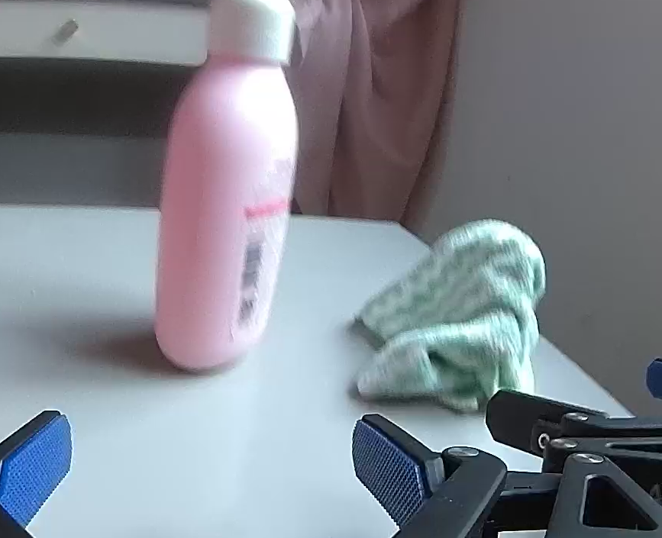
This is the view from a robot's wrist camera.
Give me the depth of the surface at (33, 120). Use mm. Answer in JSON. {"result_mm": 1882}
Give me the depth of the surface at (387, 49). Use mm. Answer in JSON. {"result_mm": 1466}
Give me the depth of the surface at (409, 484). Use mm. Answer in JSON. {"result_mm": 97}
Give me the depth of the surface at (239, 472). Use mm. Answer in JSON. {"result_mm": 264}
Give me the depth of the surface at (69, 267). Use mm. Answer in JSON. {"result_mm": 422}
